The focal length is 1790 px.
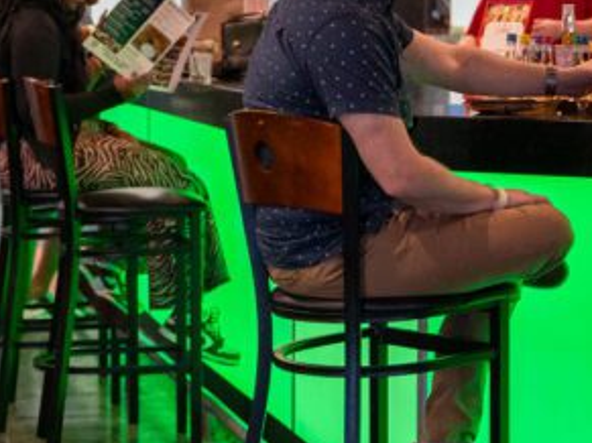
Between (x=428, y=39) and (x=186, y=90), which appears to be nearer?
(x=428, y=39)

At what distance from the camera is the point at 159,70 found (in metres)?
5.61

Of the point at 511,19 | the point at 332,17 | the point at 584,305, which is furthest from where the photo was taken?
the point at 511,19

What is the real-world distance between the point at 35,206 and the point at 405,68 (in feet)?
6.47

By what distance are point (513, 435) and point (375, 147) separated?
104 centimetres

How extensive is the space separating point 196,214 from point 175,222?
345 millimetres

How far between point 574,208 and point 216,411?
7.22ft

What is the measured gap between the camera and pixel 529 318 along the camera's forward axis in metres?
3.89

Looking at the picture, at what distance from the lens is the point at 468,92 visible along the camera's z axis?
12.8 ft

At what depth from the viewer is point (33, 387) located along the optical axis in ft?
20.9

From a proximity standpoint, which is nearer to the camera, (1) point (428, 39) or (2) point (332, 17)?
(2) point (332, 17)

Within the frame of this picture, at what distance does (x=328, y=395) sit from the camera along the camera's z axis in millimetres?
4599

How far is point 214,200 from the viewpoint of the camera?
610cm

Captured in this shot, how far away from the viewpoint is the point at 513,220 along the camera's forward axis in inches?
127

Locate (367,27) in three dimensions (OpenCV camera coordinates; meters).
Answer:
(0.13, -0.35, 3.23)

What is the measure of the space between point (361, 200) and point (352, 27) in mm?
314

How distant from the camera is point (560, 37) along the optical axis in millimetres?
4418

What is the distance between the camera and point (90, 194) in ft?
16.6

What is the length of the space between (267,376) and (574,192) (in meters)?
0.90

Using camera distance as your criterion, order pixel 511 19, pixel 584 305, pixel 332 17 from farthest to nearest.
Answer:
pixel 511 19, pixel 584 305, pixel 332 17

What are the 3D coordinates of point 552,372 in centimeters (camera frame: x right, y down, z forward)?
(55, 33, 386)

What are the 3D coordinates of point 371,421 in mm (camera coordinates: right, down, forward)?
(158, 417, 3755)

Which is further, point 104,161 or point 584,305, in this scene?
point 104,161
